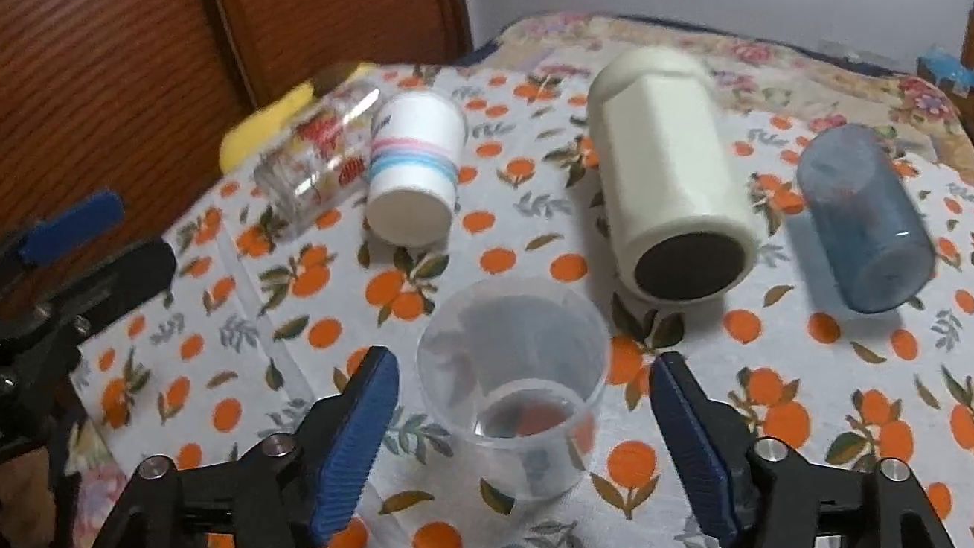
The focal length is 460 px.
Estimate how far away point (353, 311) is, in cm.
24.2
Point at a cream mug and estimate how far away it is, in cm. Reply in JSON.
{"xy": [670, 182], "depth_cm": 19.2}
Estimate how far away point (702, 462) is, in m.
0.074
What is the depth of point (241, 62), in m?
0.694
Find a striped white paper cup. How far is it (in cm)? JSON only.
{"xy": [417, 174], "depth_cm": 24.5}
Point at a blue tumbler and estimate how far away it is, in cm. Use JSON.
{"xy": [867, 219], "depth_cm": 18.7}
